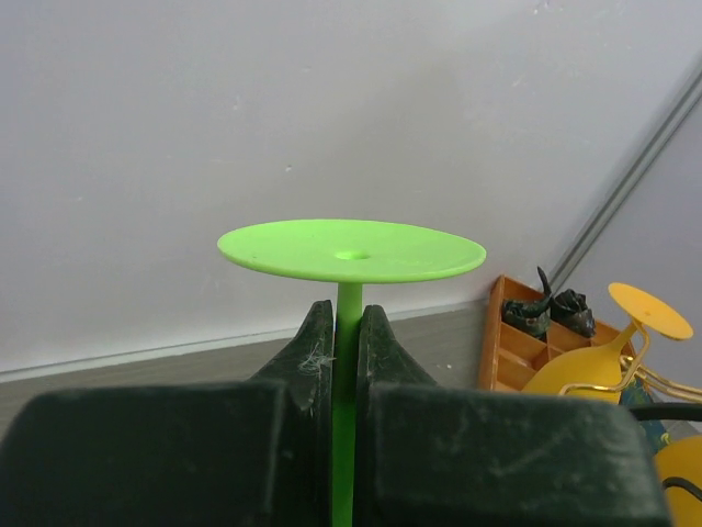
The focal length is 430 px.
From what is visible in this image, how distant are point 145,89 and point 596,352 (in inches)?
18.75

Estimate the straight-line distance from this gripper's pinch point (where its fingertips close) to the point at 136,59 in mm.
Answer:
299

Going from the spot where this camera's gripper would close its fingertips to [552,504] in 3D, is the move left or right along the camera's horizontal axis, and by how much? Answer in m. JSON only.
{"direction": "right", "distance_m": 0.016}

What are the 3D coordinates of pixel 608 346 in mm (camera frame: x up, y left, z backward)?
(-80, -253, -419)

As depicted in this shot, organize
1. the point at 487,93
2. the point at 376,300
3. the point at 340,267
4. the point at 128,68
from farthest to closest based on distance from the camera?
the point at 376,300, the point at 487,93, the point at 128,68, the point at 340,267

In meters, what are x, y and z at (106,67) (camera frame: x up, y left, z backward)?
(0.150, 0.185, -0.322)

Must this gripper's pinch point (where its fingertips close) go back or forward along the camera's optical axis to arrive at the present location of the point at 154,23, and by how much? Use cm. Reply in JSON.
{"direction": "forward", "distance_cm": 17.1}

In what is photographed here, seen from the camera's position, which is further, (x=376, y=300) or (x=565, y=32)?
(x=376, y=300)

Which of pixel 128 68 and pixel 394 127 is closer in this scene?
pixel 128 68

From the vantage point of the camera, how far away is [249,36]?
35.9 centimetres

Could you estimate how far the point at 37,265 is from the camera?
384 millimetres

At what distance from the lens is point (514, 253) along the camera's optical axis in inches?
31.99

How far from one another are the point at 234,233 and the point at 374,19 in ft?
1.162

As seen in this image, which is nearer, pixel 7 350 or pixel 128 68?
pixel 128 68

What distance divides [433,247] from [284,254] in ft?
0.146

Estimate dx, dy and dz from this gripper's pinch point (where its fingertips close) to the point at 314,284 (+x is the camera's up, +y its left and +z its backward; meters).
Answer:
(-0.009, 0.048, -0.435)

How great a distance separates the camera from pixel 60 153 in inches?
13.41

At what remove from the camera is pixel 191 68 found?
1.152 ft

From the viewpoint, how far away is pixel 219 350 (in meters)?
0.525

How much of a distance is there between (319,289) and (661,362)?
68.2 cm

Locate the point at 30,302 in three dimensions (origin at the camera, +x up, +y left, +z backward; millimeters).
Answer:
(-35, 303, -401)

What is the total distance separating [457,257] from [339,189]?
402 millimetres

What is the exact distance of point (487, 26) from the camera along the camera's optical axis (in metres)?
0.471

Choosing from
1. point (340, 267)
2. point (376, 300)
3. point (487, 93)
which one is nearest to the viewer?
point (340, 267)

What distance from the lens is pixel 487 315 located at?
0.787m

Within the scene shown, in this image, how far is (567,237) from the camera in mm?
880

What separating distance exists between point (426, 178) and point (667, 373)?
63.2 centimetres
